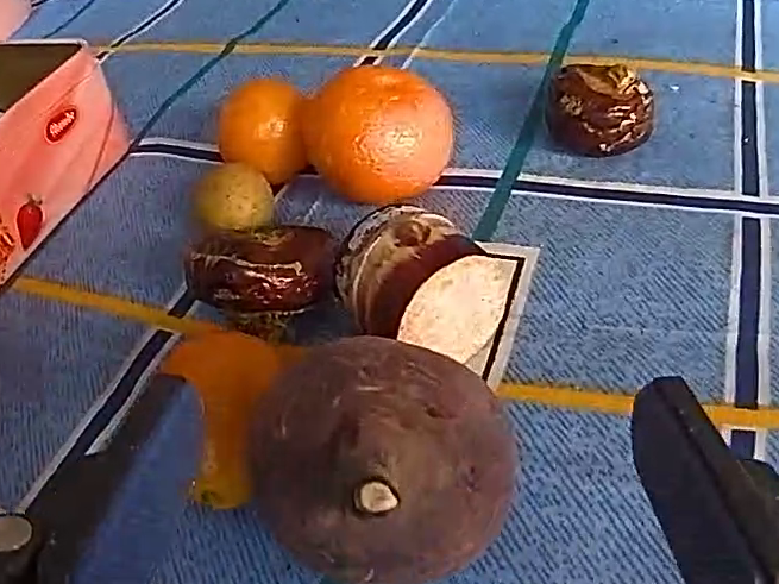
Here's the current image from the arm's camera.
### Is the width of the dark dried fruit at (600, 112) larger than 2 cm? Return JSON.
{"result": true}

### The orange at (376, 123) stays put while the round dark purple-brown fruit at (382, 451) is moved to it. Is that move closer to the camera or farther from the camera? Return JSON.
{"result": "farther"}

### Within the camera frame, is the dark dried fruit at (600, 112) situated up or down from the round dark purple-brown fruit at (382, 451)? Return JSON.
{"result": "up"}

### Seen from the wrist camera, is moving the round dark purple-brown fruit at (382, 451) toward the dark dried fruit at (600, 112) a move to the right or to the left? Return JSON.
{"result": "right"}

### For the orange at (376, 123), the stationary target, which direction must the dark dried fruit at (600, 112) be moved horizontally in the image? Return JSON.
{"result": "left"}

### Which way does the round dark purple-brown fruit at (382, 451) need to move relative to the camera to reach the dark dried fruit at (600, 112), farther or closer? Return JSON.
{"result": "farther"}

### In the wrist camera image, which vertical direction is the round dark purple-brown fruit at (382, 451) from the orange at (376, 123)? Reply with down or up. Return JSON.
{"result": "down"}

